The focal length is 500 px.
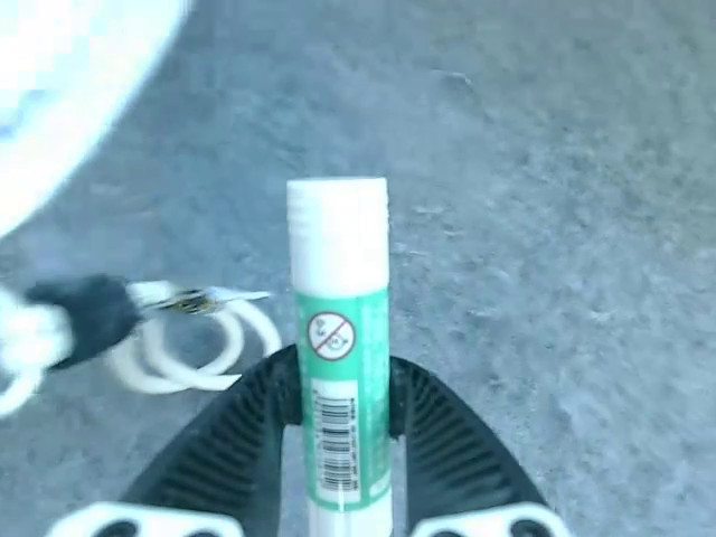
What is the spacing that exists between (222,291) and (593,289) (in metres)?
0.147

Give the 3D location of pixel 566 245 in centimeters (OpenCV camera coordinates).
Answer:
(7.6, -0.9, 19.8)

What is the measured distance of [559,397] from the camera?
0.198 meters

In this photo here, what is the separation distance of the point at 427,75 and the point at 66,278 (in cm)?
16.6

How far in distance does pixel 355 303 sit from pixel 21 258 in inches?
6.72

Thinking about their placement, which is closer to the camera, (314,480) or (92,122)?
(314,480)

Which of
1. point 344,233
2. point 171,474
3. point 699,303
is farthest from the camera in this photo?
point 699,303

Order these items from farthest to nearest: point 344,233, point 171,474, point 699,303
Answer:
point 699,303
point 344,233
point 171,474

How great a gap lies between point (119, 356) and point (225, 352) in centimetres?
4.4

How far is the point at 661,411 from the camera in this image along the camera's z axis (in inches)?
7.75

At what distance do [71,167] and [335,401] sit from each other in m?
0.163

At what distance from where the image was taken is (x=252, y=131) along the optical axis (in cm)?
20.2

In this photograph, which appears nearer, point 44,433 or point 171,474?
point 171,474

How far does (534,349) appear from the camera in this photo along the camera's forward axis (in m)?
0.198

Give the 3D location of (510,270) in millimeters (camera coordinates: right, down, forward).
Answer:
(55, 0, 198)

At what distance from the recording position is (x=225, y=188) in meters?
0.203

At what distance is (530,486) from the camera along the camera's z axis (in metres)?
0.084

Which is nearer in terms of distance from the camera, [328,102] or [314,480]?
[314,480]

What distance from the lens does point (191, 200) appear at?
0.203m

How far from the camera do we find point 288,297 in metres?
0.202

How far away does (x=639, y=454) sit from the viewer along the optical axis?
19.7cm

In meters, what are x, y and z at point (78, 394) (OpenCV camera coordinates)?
(-0.119, 0.051, 0.206)

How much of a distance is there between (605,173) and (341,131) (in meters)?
0.105
